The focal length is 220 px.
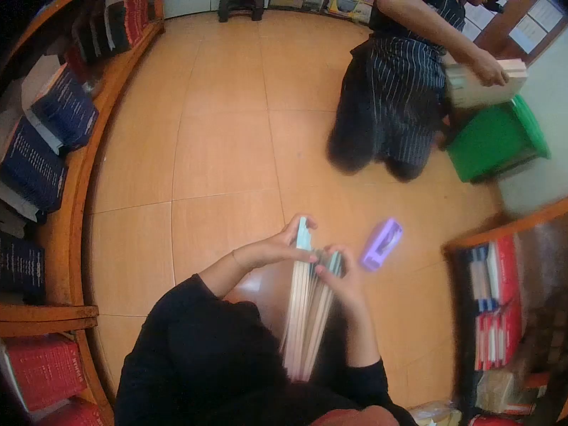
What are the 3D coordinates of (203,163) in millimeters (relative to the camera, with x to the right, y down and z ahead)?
(-313, -193, 790)

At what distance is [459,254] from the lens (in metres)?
0.68

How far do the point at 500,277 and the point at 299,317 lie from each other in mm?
821

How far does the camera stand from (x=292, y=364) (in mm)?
308

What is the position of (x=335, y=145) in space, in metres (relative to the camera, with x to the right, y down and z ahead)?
(0.189, -0.251, 0.771)

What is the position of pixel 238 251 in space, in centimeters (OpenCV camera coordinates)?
(-8.2, 6.9, 38.5)

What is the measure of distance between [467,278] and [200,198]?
109.6cm

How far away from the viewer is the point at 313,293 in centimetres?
35.7

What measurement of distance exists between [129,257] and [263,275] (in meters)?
0.49

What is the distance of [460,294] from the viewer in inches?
25.91

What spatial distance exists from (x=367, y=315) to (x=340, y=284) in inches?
3.11

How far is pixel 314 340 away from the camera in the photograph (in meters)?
0.33

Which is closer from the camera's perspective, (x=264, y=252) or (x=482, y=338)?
(x=264, y=252)

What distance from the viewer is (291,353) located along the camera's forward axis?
12.36 inches

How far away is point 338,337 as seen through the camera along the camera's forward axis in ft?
1.20

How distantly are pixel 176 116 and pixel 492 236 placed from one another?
58.09 inches

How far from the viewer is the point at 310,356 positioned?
1.039 feet

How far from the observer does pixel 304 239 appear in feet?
1.27

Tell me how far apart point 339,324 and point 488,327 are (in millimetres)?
790
